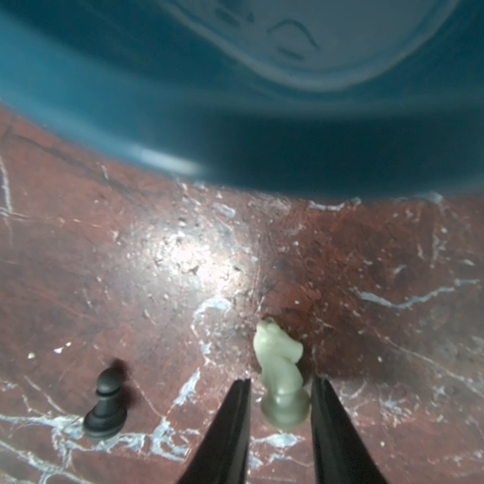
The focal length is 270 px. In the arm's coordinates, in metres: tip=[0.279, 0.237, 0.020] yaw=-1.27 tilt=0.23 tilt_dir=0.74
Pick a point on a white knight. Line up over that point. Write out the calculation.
White knight: at (282, 377)
Where the gripper would land: (281, 386)
Gap right in the picture ≈ 0.001 m
Gap up in the picture ≈ 0.003 m
Picture right, in the arm's axes = (cos(yaw), sin(yaw)) = (cos(-1.27), sin(-1.27)) = (0.296, -0.955)
Picture up, in the arm's axes = (-sin(yaw), cos(yaw)) = (0.955, 0.296)
Move = gap right × picture right + gap up × picture up = 0.001 × (0.296, -0.955) + 0.003 × (0.955, 0.296) = (0.003, 0.000) m
New position = tip + move = (0.279, 0.237) + (0.003, 0.000) = (0.282, 0.237) m
Distance to move = √(0.003² + 0.000²) = 0.003 m
Lined up already (within 0.02 m)? 0.003 < 0.02, so yes
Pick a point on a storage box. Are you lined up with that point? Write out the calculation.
Storage box: at (276, 138)
Where the gripper would land: (281, 386)
Gap right in the picture ≈ -0.003 m
Gap up in the picture ≈ 0.079 m
Picture right, in the arm's axes = (cos(yaw), sin(yaw)) = (cos(-1.27), sin(-1.27)) = (0.296, -0.955)
Picture up, in the arm's axes = (-sin(yaw), cos(yaw)) = (0.955, 0.296)
Move = gap right × picture right + gap up × picture up = -0.003 × (0.296, -0.955) + 0.079 × (0.955, 0.296) = (0.075, 0.026) m
New position = tip + move = (0.279, 0.237) + (0.075, 0.026) = (0.354, 0.263) m
Distance to move = √(0.075² + 0.026²) = 0.079 m
Lined up (within 0.02 m)? 0.079 ≥ 0.02, so no
